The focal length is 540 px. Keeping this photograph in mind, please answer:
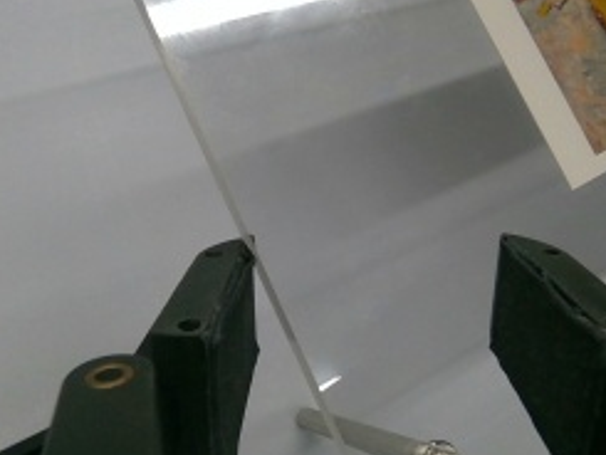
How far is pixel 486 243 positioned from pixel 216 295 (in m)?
0.15

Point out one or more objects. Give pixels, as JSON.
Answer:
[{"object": "small metal pin", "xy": [377, 443]}]

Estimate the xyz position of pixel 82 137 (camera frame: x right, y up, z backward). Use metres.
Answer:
(-0.085, 0.035, -0.211)

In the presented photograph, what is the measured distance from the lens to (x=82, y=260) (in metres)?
0.18

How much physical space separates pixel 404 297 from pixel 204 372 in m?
0.12

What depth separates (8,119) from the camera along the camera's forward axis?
0.21m

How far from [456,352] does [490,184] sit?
7.7 cm

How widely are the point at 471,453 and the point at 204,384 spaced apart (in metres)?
0.11

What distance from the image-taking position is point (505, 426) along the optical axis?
0.16 metres

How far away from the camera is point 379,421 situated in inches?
6.28

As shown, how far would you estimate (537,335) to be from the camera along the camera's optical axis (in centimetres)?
8.2

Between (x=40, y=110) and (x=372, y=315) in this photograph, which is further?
(x=40, y=110)

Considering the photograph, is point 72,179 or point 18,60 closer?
point 72,179

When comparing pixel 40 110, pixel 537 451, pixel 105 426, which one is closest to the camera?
pixel 105 426

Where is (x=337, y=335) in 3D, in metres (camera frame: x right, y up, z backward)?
(0.012, -0.035, -0.175)

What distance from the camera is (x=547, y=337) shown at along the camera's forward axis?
0.261 ft

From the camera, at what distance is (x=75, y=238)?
18.3cm

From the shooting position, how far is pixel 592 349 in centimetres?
7.0
